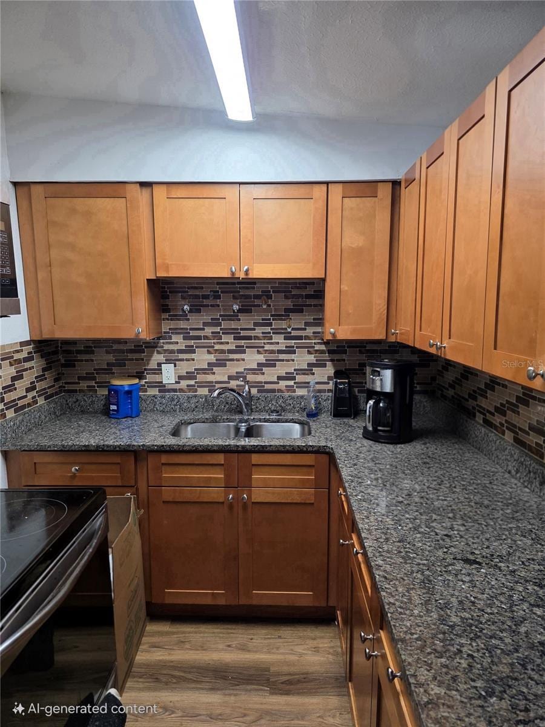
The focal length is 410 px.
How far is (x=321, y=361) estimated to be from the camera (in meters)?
2.47

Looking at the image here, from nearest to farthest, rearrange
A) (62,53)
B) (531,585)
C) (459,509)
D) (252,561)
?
(531,585), (459,509), (62,53), (252,561)

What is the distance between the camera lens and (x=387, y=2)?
1.21 m

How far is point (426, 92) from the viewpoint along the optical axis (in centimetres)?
170

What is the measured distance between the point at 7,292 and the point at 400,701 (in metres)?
1.55

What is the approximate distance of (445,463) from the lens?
1654 mm

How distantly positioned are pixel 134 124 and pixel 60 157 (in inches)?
16.0

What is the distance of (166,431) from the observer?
7.06ft

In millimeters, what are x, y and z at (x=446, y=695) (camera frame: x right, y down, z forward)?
(284, 542, 669)

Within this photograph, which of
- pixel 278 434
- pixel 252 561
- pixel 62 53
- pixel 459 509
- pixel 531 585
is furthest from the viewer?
pixel 278 434

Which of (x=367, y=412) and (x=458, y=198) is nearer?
(x=458, y=198)

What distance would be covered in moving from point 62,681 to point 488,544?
3.74ft

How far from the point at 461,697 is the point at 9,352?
2181 mm

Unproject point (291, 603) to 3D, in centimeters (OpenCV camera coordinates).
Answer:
(9, 117, 200)

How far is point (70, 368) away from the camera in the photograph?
247 centimetres

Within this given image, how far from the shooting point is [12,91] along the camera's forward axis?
6.51 ft

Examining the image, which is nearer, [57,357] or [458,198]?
[458,198]

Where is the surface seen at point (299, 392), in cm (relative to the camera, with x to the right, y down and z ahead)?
(16, 18, 249)

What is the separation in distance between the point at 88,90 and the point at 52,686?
2.27 m

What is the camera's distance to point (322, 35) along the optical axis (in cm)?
139

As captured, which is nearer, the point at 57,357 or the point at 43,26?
the point at 43,26

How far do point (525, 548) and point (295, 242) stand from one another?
162 cm

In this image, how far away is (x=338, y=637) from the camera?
1962 mm
